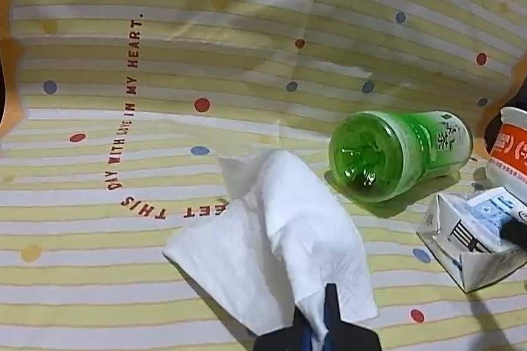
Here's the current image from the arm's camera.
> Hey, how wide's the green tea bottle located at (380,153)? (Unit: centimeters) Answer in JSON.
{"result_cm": 6.0}
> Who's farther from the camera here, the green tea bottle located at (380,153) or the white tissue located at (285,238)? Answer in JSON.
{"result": "green tea bottle"}
